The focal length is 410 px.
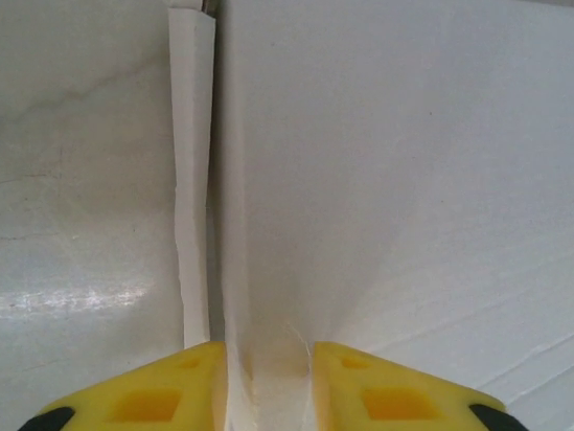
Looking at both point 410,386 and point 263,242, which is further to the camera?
point 263,242

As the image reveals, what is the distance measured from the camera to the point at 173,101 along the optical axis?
10.4cm

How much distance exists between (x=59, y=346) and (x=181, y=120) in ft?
0.247

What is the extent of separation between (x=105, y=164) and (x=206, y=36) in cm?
4.2

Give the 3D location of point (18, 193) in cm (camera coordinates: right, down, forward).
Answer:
(-6.5, -0.5, 9.5)

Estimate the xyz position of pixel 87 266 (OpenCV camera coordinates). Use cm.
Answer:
(-5.5, 1.4, 11.1)

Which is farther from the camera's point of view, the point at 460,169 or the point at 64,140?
the point at 460,169

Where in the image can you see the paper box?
[409, 165]

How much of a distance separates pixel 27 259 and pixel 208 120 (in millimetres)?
60

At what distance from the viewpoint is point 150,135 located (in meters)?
0.105

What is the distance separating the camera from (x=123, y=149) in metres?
0.104

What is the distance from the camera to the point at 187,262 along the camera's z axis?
119 millimetres

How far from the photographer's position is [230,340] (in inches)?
3.78

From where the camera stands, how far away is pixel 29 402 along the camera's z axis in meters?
0.118

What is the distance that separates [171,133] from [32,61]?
0.035 m

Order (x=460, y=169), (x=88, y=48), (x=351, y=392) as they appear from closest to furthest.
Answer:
(x=351, y=392)
(x=88, y=48)
(x=460, y=169)

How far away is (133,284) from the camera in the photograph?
120 millimetres

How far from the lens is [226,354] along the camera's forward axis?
8.7cm
